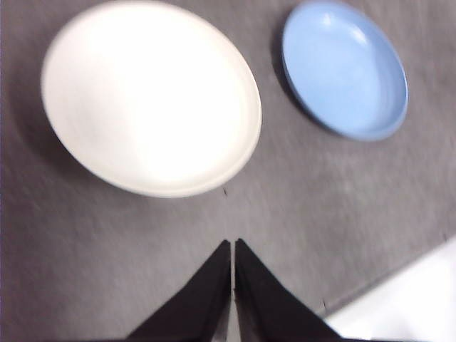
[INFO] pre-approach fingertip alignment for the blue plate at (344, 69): 15 cm right and 5 cm up
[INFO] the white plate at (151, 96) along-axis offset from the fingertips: 23 cm
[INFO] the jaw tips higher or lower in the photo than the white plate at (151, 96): lower
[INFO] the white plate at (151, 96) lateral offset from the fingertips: 8 cm left
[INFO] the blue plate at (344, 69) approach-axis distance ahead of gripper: 37 cm
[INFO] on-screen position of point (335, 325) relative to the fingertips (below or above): below
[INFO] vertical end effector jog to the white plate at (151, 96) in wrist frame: 3 cm up
